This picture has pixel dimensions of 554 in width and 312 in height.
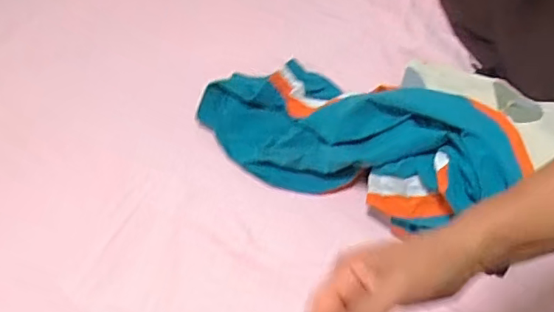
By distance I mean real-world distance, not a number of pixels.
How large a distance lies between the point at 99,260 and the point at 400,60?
62.5 centimetres

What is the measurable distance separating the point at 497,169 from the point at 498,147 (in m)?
0.028

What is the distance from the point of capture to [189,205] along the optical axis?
911 millimetres

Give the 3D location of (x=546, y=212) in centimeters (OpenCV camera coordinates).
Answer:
(18.9, 3.9, 36.2)

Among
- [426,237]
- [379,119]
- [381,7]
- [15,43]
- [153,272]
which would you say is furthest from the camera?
[15,43]

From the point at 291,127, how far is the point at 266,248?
0.204 m

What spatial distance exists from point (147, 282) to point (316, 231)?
10.82 inches

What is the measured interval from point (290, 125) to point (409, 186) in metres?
0.248

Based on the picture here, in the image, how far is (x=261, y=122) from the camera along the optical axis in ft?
3.090

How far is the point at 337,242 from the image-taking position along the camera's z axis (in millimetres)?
865

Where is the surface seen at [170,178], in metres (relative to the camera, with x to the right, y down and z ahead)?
(-0.170, 0.039, 0.952)

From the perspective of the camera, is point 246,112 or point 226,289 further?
point 246,112

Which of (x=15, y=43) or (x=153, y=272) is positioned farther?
(x=15, y=43)

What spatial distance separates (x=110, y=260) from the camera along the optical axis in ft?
3.051

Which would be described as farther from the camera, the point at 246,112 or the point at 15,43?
the point at 15,43

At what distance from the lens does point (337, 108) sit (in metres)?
0.860

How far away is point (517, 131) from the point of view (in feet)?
2.387

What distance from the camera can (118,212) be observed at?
96.3cm

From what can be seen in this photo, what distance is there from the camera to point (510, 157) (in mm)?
665

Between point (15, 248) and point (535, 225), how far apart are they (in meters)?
0.865

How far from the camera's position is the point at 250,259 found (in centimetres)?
87.8

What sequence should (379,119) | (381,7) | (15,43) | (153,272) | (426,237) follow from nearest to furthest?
(426,237)
(379,119)
(153,272)
(381,7)
(15,43)

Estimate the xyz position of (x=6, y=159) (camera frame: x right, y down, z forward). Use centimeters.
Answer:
(-44.8, 1.1, 102.1)
